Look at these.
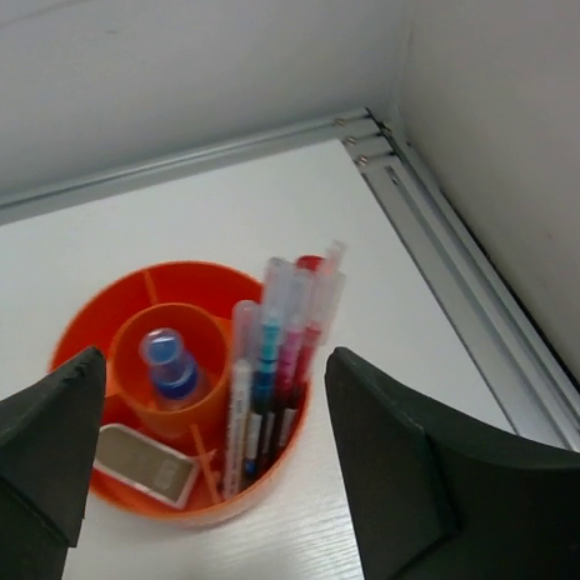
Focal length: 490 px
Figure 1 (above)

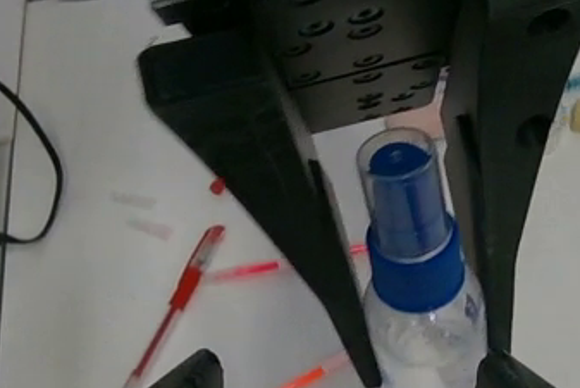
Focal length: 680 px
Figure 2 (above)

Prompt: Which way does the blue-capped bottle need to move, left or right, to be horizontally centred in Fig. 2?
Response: Left

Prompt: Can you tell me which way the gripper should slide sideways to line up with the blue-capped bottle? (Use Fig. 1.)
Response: Left

